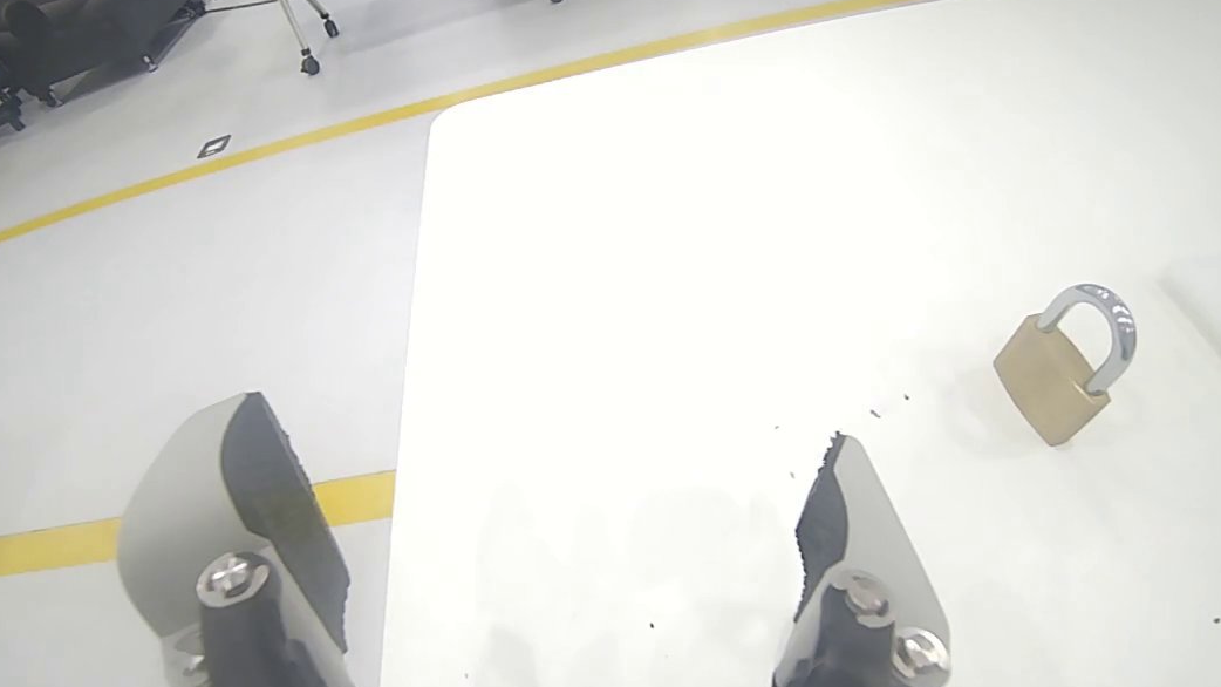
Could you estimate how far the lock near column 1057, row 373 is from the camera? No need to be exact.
0.21 m
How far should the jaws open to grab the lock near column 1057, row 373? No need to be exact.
0.06 m
